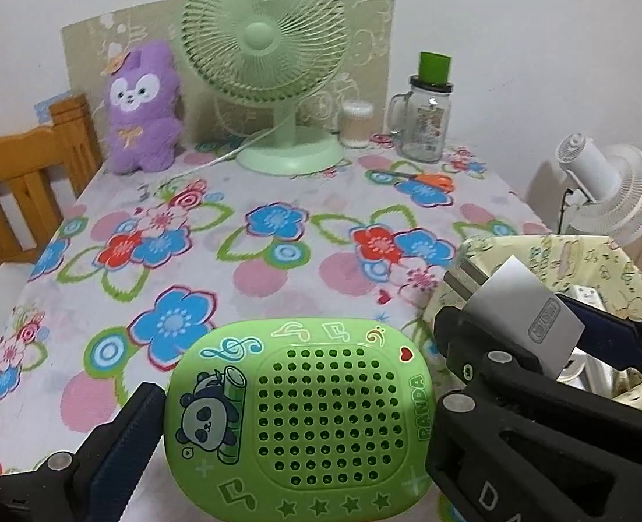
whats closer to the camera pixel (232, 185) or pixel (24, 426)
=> pixel (24, 426)
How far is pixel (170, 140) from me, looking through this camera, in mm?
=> about 526mm
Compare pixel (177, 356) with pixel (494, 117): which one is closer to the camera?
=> pixel (177, 356)
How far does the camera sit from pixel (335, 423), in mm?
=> about 106mm
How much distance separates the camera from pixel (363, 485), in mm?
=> about 91mm
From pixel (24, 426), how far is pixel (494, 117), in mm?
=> about 928mm
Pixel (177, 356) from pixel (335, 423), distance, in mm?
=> about 210mm
